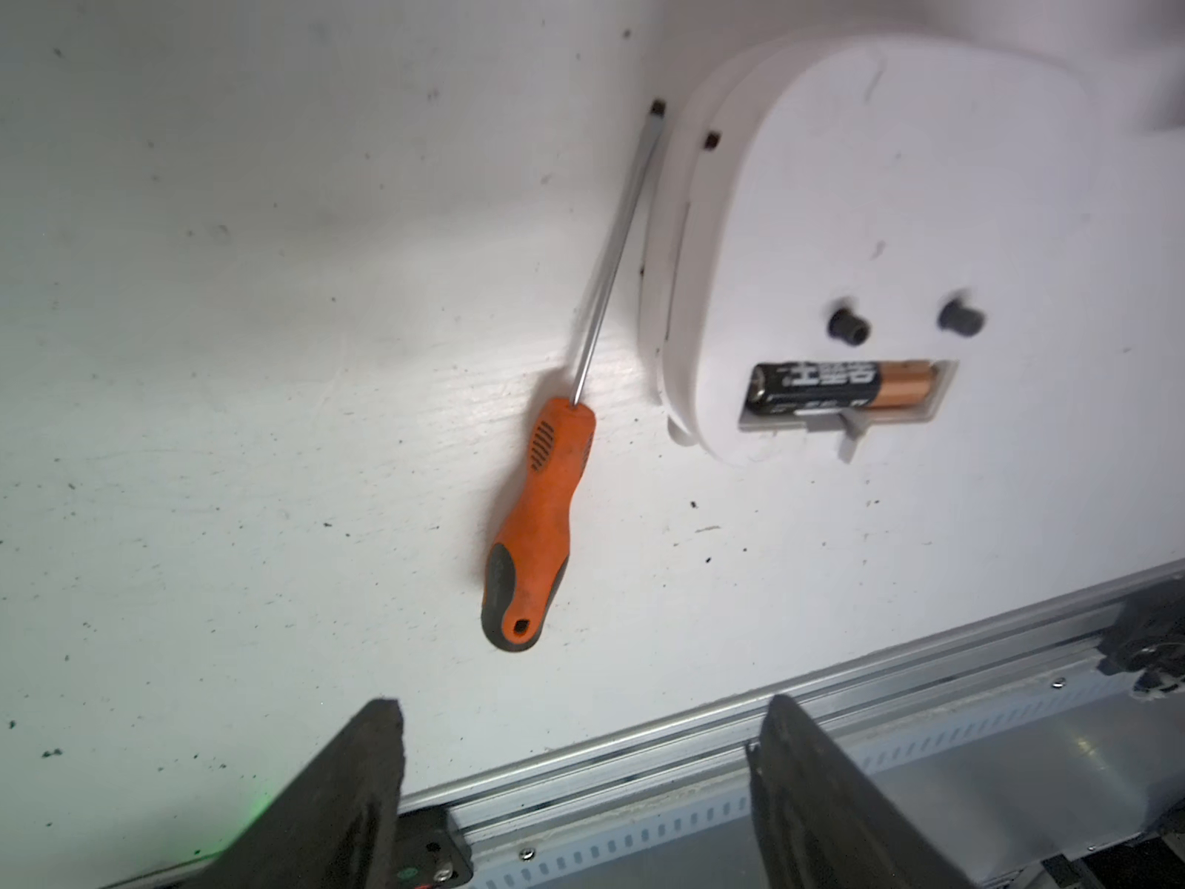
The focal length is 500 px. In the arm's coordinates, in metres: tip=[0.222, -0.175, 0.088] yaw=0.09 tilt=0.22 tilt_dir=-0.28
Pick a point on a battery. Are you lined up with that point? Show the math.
Battery: at (843, 384)
Spot straight below the gripper: (539, 503)
Gap right in the image ≈ 0.073 m
Gap up in the image ≈ 0.040 m
Image right, in the arm's axes = (cos(yaw), sin(yaw)) = (cos(0.09), sin(0.09)) = (0.996, 0.090)
Image up, in the arm's axes = (-sin(yaw), cos(yaw)) = (-0.090, 0.996)
Move = gap right × image right + gap up × image up = 0.073 × (0.996, 0.090) + 0.040 × (-0.090, 0.996) = (0.069, 0.046) m
New position = tip + move = (0.222, -0.175) + (0.069, 0.046) = (0.291, -0.129) m
Length of the move = √(0.069² + 0.046²) = 0.083 m
Lined up (within 0.02 m)? 0.083 ≥ 0.02, so no
